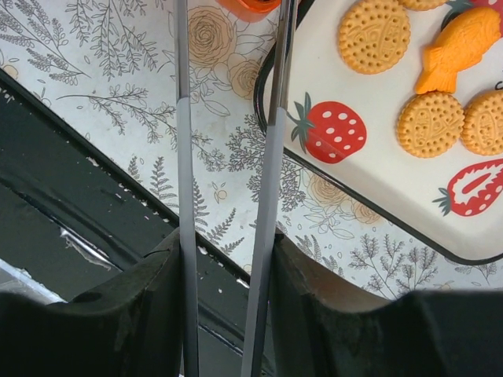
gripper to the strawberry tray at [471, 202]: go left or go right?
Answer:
Right.
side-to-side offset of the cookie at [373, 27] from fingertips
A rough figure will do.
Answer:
Right by 4 inches.
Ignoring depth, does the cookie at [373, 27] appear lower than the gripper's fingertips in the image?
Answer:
No.
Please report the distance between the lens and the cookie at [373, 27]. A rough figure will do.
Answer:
9 inches.
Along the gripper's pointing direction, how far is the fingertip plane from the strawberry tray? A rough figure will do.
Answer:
4 inches.
